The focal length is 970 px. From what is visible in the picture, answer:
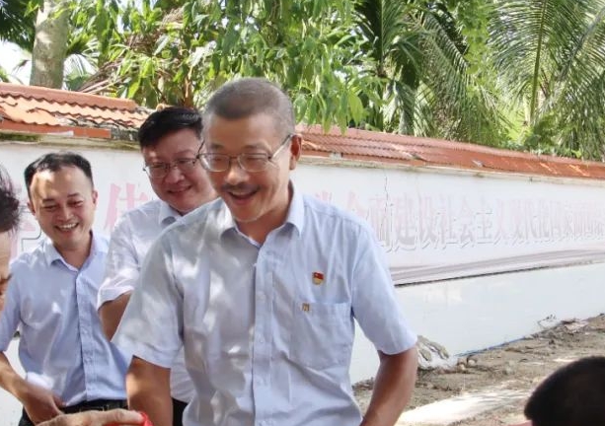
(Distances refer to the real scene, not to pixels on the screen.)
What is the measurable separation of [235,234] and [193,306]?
8.3 inches

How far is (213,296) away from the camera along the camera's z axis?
7.95 feet

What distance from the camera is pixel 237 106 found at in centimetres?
224

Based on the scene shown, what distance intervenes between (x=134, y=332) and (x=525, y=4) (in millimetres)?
14204

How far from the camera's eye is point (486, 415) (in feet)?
25.9

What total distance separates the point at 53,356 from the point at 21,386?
0.44 meters

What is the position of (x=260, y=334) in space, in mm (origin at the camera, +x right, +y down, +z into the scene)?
(-105, 301, 2376)

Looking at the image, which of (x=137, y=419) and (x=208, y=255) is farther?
(x=208, y=255)

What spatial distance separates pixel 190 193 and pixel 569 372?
1.61 meters

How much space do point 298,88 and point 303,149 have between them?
6.46 feet

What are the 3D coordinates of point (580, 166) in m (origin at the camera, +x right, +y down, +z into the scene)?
(4.04, -0.68, 14.23)

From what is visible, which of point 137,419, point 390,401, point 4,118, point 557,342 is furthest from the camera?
point 557,342

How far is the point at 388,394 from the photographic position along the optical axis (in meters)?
2.40

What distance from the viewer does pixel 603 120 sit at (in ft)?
52.8

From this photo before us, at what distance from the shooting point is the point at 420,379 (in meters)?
9.37

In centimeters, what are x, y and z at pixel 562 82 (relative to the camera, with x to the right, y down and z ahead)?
(418, -210, 1582)

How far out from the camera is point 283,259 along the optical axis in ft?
7.95

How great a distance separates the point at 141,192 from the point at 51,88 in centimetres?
130

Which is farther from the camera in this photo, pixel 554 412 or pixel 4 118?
pixel 4 118

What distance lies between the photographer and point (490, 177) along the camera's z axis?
11448 millimetres

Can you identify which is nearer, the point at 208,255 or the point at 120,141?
the point at 208,255

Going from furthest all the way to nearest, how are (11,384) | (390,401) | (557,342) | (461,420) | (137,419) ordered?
1. (557,342)
2. (461,420)
3. (11,384)
4. (390,401)
5. (137,419)

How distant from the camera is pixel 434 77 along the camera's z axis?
1574 cm
